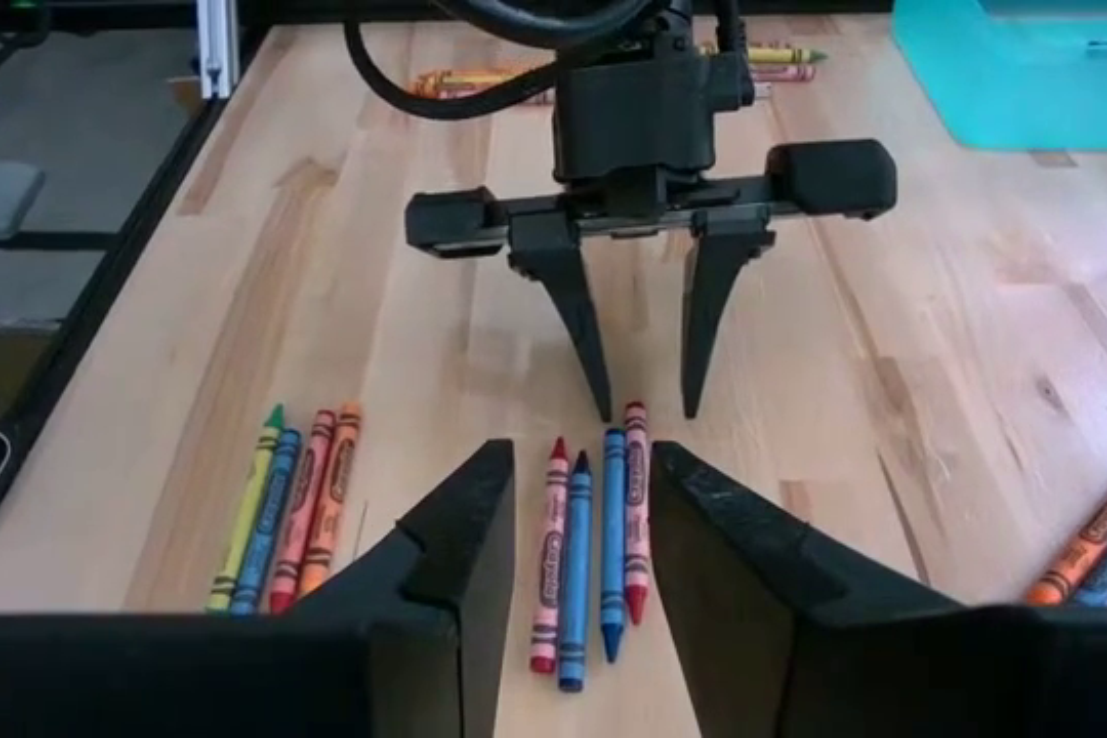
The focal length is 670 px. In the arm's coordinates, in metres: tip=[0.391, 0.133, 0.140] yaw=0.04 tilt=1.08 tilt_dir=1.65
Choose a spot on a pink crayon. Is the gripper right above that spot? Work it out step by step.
Pink crayon: pixel (556, 478)
Spot straight below the gripper: (592, 710)
Error right in the picture: about -0.009 m
Error up in the picture: about 0.082 m
Picture right, in the arm's axes = (cos(yaw), sin(yaw)) = (cos(0.04), sin(0.04)) = (0.999, 0.040)
Picture up, in the arm's axes = (-sin(yaw), cos(yaw)) = (-0.040, 0.999)
Move = error right * picture right + error up * picture up = -0.009 * (0.999, 0.040) + 0.082 * (-0.040, 0.999) = (-0.012, 0.082) m
New position = tip + move = (0.391, 0.133) + (-0.012, 0.082) = (0.379, 0.215) m
Distance to move = sqrt((-0.012)^2 + 0.082^2) = 0.083 m
Lined up (within 0.02 m)? 0.083 >= 0.02, so no
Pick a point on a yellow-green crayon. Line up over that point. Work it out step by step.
Yellow-green crayon: pixel (222, 585)
Spot straight below the gripper: (592, 710)
Error right in the picture: about -0.131 m
Error up in the picture: about 0.040 m
Picture right, in the arm's axes = (cos(yaw), sin(yaw)) = (cos(0.04), sin(0.04)) = (0.999, 0.040)
Picture up, in the arm's axes = (-sin(yaw), cos(yaw)) = (-0.040, 0.999)
Move = error right * picture right + error up * picture up = -0.131 * (0.999, 0.040) + 0.040 * (-0.040, 0.999) = (-0.132, 0.035) m
New position = tip + move = (0.391, 0.133) + (-0.132, 0.035) = (0.259, 0.168) m
Distance to move = sqrt((-0.132)^2 + 0.035^2) = 0.137 m
Lined up to begin with (within 0.02 m)? 0.137 >= 0.02, so no
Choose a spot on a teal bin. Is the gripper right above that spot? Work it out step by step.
Teal bin: pixel (1048, 72)
Spot straight below the gripper: (592, 710)
Error right in the picture: about 0.269 m
Error up in the picture: about 0.299 m
Picture right, in the arm's axes = (cos(yaw), sin(yaw)) = (cos(0.04), sin(0.04)) = (0.999, 0.040)
Picture up, in the arm's axes = (-sin(yaw), cos(yaw)) = (-0.040, 0.999)
Move = error right * picture right + error up * picture up = 0.269 * (0.999, 0.040) + 0.299 * (-0.040, 0.999) = (0.257, 0.309) m
New position = tip + move = (0.391, 0.133) + (0.257, 0.309) = (0.648, 0.442) m
Distance to move = sqrt(0.257^2 + 0.309^2) = 0.402 m
Lined up (within 0.02 m)? 0.402 >= 0.02, so no
